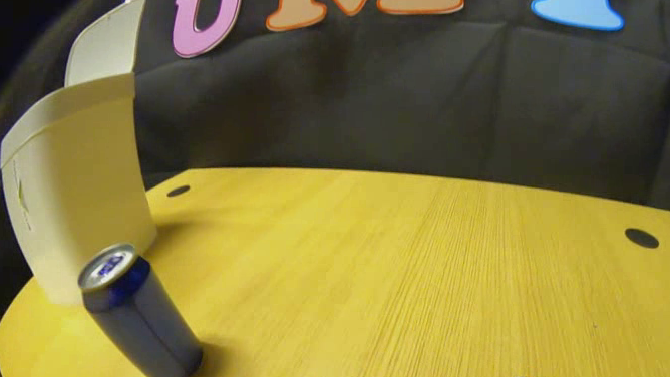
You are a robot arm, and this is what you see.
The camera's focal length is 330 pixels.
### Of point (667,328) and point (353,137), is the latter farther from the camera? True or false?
True

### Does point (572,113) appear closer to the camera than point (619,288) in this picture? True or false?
False

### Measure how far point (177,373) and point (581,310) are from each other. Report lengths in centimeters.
The actual distance between point (177,373) and point (581,310) is close to 33 cm.

